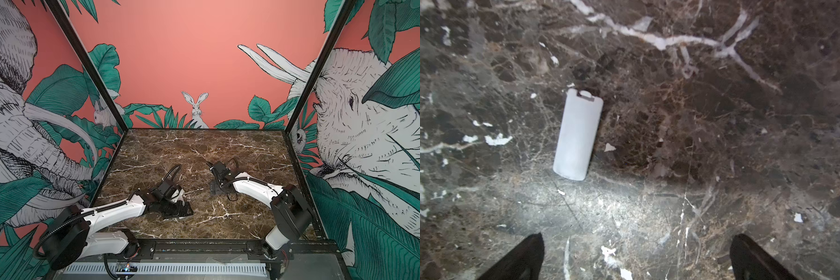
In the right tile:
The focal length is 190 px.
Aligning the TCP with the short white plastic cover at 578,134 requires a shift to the left.
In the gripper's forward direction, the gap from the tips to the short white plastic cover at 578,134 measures 5.7 centimeters.
